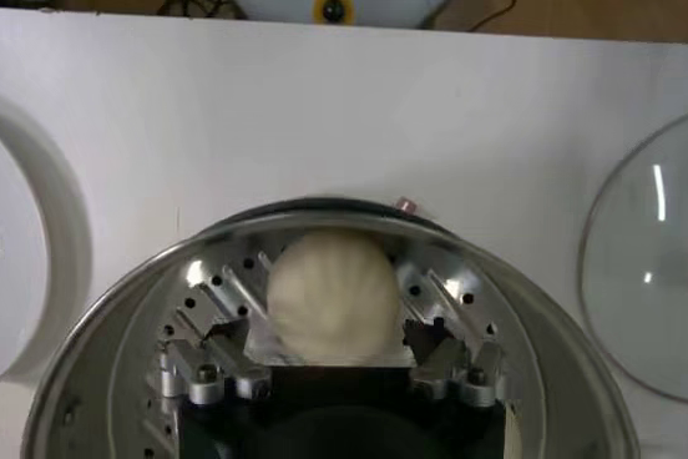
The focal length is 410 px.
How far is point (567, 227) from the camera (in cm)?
38.8
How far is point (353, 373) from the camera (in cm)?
16.3
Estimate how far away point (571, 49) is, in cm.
36.8
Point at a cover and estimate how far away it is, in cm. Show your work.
Position in the image: (654, 275)
Edges: (641, 145), (641, 383)
Size in pixels = 383 - 145 = 238 px
Actual size: about 23.3 cm
Depth = focal length * actual size / size in pixels = 410 * 23.3 / 238 = 40.1 cm
